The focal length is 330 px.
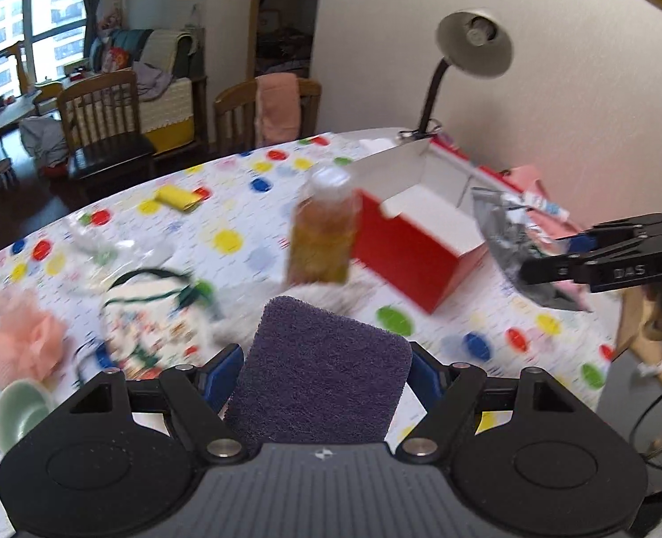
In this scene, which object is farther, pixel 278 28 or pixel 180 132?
pixel 278 28

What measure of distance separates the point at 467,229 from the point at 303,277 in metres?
0.372

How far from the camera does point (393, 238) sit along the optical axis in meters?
0.402

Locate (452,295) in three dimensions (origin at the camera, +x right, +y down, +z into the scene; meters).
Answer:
(0.169, 0.038, 0.445)

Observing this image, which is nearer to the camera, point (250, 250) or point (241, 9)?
point (250, 250)

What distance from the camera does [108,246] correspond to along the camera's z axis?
404mm

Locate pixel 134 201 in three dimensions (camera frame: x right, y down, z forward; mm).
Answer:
(-342, -118, 502)

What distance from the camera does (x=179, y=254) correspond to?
43.3 cm

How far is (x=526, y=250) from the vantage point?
0.205 m

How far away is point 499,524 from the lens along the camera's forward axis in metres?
0.035

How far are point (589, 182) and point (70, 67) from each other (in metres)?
4.773

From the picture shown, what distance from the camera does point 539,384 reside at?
0.259 ft

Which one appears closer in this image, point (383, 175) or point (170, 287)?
point (170, 287)

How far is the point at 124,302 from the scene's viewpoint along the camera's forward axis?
0.316 metres

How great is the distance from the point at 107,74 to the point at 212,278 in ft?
5.038

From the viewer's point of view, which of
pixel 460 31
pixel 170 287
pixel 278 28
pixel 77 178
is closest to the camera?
pixel 170 287

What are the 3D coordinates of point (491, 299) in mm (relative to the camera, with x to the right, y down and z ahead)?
(237, 44, 451)

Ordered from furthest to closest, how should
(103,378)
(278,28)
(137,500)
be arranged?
1. (278,28)
2. (103,378)
3. (137,500)

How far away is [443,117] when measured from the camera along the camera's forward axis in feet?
2.765

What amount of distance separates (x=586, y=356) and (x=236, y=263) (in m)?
0.544

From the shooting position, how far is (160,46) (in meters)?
1.533

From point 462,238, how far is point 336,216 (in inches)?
13.43

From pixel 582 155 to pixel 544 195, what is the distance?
0.485 ft
